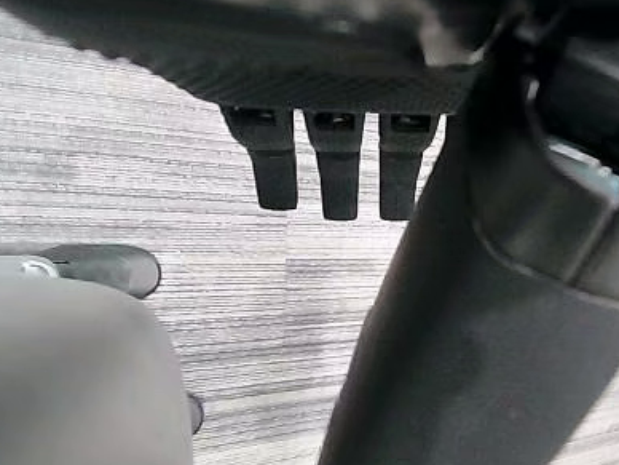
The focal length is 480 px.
<question>In the actual world, the point at [281, 95] is how far from the point at [315, 365]?
a. 115.5 centimeters
b. 58.6 centimeters</question>
<answer>b</answer>
<question>What distance separates the point at [551, 310] from the point at [508, 435]?
a. 1.2 centimeters
b. 0.6 centimeters
c. 2.5 centimeters</question>
<answer>c</answer>
<question>How do the point at [281, 95] and the point at [278, 301] compare, which is closer to the camera?
a. the point at [278, 301]
b. the point at [281, 95]</question>
<answer>b</answer>
<question>Using depth, how far is the point at [278, 301] from the point at [63, 200]?
a. 12.0 centimeters
b. 5.7 centimeters
c. 25.2 centimeters</question>
<answer>c</answer>
<question>How far into the scene is the point at [63, 200], counting from the camera?
a. 115.9 centimeters
b. 55.3 centimeters</question>
<answer>b</answer>
<question>What's the camera's distance to the point at [508, 435]?
a. 4.0 centimeters
b. 2.3 centimeters
c. 6.9 centimeters</question>
<answer>c</answer>
